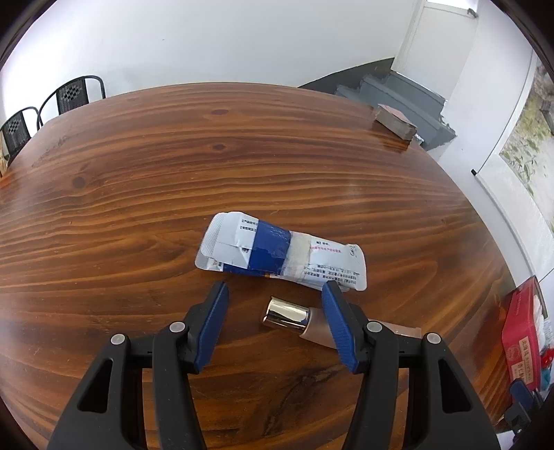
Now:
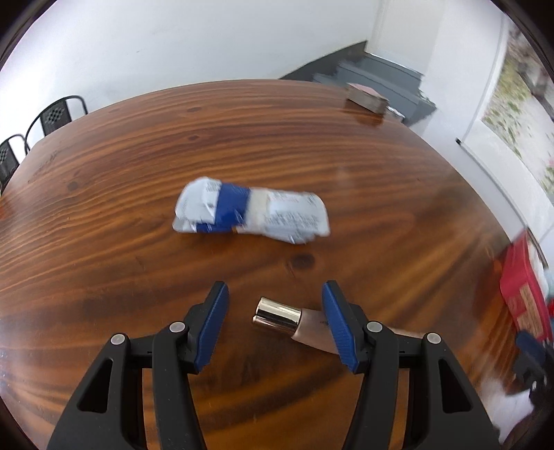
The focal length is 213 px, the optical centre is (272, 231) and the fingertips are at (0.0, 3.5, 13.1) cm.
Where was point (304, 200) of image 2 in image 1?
[346, 251]
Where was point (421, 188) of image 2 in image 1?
[444, 230]
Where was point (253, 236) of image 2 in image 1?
[285, 283]
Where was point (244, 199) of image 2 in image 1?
[283, 244]
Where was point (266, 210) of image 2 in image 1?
[307, 261]
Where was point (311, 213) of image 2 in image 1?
[352, 266]
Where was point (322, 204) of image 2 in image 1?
[362, 256]
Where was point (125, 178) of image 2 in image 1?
[139, 184]
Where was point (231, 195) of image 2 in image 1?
[269, 237]
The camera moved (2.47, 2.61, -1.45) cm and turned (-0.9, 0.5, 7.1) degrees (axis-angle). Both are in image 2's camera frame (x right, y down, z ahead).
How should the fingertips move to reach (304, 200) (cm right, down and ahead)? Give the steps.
Match in image 1: (346, 251)
Lens distortion: small
Corrected for the turn = (346, 251) rotated by (0.9, -0.5, -7.1) degrees = (346, 238)
Shift in x = 346 - 304 = 42 px
Pixels from centre = 346 - 272 = 74 px
Depth = (focal length * move right - pixels from centre * move ahead) / shift = (213 * 2.47 - 74 * (-1.45)) / 42 = (526.11 - (-107.3)) / 42 = 633.41 / 42 = 15.1 cm
Right of the camera = (x - centre x) * depth / focal length = (304 - 272) * 15.1 / 213 = 2.3 cm
Down from the camera = (y - centre y) * depth / focal length = (200 - 231) * 15.1 / 213 = -2.2 cm
From the fingertips = (right, down, depth) - fingertips = (2.3, -2.2, 15.1) - (0.0, 3.5, 13.1) = (2.3, -5.7, 2.0) cm
Between the fingers? no
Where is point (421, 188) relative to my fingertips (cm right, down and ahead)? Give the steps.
Match in image 1: (444, 230)
Lens distortion: too large to triangulate
Depth ≈ 23.5 cm
Right of the camera ≈ 20.4 cm
Down from the camera ≈ -5.9 cm
From the fingertips = (right, down, depth) - fingertips = (20.4, -5.9, 23.5) - (0.0, 3.5, 13.1) = (20.4, -9.4, 10.4) cm
Between the fingers? no
